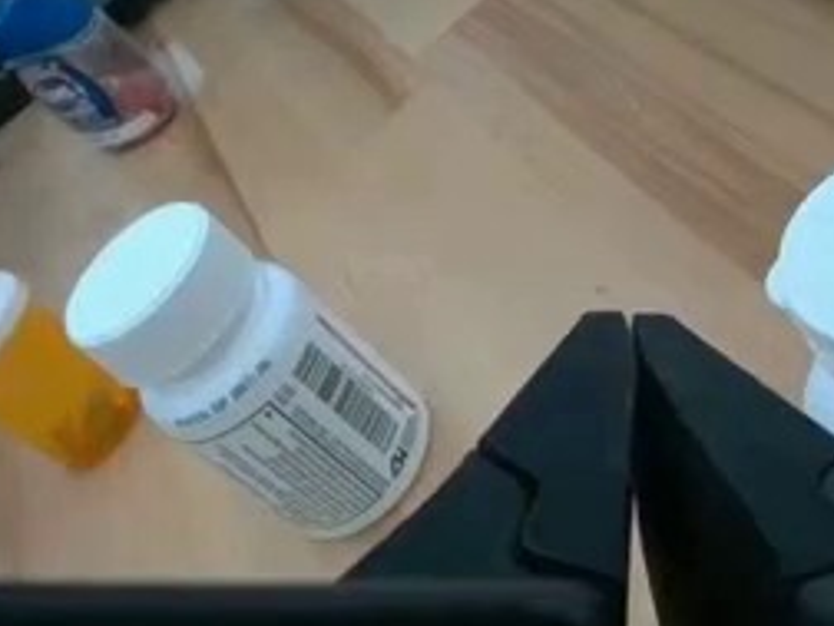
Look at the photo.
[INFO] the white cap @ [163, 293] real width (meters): 0.041
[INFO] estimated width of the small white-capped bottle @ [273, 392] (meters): 0.045
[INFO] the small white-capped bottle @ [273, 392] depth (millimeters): 262
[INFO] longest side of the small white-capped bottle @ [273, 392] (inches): 4.0
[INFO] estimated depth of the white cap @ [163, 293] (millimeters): 244
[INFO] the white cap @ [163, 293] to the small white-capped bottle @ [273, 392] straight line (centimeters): 3.8
